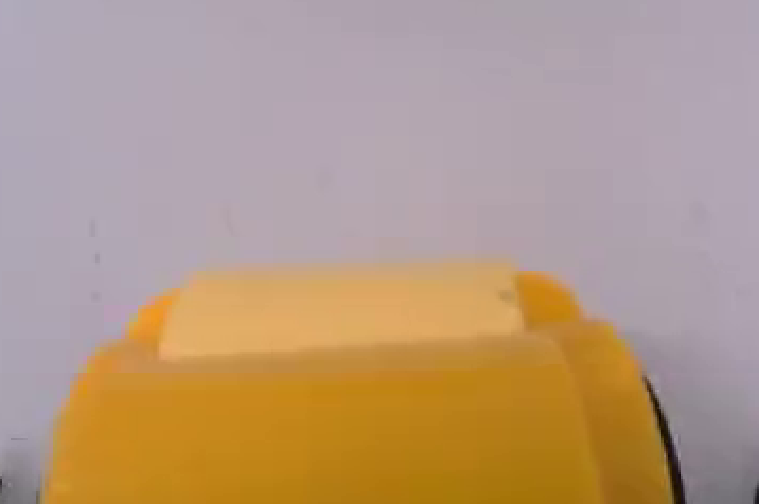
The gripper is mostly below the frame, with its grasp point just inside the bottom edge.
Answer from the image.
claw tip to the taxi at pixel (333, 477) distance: 3.6 cm
